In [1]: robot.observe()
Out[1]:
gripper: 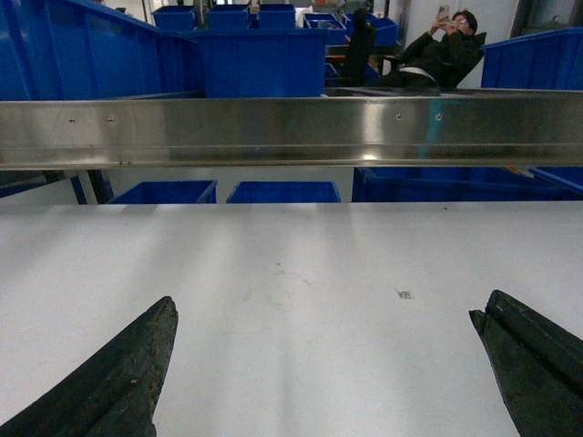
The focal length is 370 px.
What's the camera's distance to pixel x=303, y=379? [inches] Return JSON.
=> {"value_in": 12.7}
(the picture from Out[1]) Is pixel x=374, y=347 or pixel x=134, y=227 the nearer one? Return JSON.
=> {"value": "pixel x=374, y=347"}
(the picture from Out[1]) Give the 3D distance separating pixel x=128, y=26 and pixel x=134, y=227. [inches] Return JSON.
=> {"value_in": 18.1}
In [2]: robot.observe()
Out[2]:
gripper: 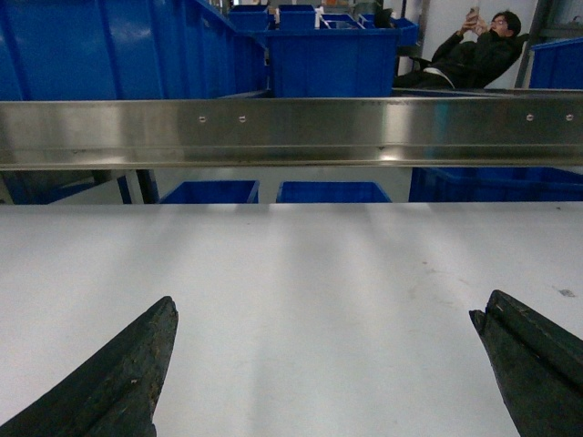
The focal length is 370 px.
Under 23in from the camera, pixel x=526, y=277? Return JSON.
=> {"value": true}
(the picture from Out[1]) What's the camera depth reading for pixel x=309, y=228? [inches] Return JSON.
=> {"value_in": 21.8}
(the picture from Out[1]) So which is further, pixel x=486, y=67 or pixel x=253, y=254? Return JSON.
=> {"value": "pixel x=486, y=67"}
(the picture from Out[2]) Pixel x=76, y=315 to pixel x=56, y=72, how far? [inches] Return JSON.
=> {"value_in": 13.4}
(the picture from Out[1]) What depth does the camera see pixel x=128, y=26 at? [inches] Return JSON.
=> {"value_in": 29.3}
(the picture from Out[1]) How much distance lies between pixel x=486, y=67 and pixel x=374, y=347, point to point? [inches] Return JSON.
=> {"value_in": 49.6}
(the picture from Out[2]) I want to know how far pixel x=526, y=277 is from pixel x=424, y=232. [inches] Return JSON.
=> {"value_in": 5.6}
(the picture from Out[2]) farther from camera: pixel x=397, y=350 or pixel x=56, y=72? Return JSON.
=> {"value": "pixel x=56, y=72"}
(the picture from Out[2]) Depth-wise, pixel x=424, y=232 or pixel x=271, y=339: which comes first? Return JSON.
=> {"value": "pixel x=271, y=339"}
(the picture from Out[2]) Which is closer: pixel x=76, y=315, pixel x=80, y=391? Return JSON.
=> {"value": "pixel x=80, y=391"}
